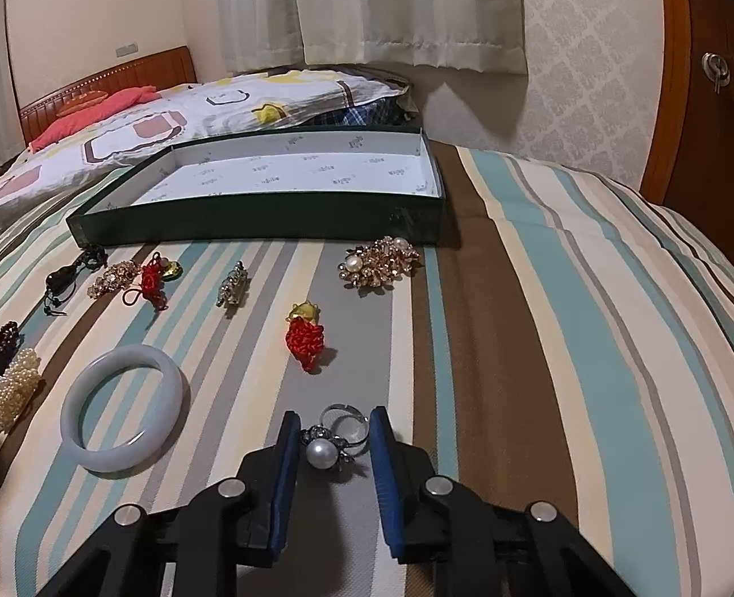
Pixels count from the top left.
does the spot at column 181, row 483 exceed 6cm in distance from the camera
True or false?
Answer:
true
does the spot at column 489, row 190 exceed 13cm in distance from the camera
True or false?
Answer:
true
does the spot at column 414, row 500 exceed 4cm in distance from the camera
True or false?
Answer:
true
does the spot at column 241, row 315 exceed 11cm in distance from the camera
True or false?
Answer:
true
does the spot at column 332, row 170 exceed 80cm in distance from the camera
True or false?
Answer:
false
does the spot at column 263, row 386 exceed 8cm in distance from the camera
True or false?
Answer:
true
